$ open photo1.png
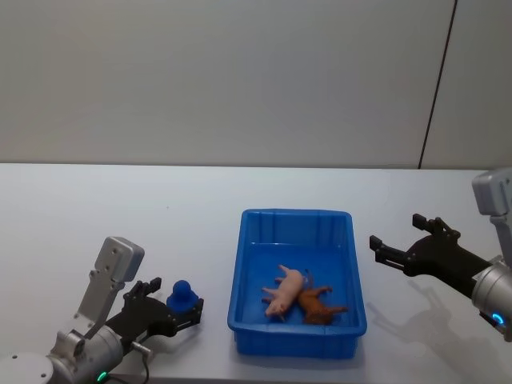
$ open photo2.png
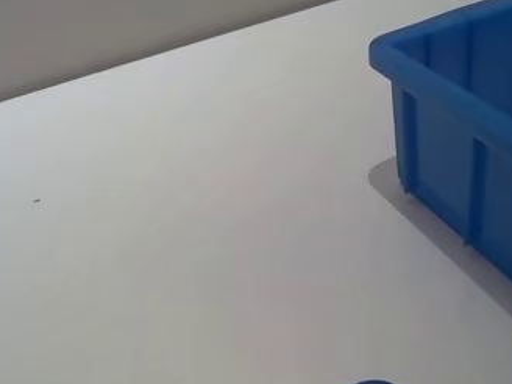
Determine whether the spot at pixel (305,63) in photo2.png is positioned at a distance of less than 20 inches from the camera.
yes

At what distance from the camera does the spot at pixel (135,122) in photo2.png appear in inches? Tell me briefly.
It's 15.3 inches away.

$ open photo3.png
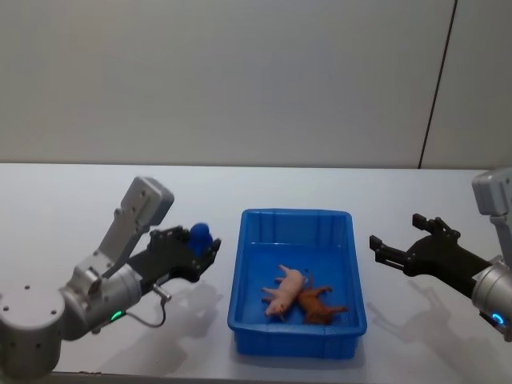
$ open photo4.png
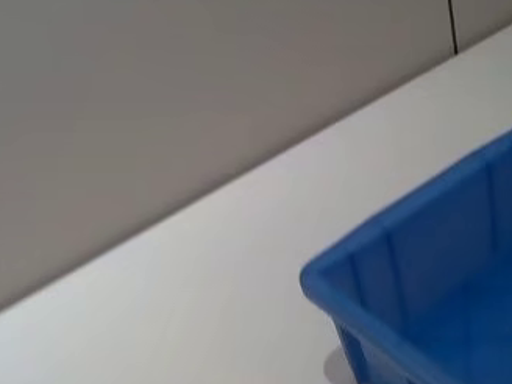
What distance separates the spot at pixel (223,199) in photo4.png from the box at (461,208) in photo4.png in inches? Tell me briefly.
Close to 9.1 inches.

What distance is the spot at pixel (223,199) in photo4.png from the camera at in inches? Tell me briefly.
Its depth is about 20.0 inches.

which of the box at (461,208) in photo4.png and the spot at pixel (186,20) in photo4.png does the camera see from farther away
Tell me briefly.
the spot at pixel (186,20) in photo4.png

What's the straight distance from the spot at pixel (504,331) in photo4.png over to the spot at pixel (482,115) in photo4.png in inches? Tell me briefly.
About 9.6 inches.

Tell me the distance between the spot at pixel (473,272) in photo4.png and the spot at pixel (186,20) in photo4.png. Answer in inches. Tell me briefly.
About 11.0 inches, straight-line.

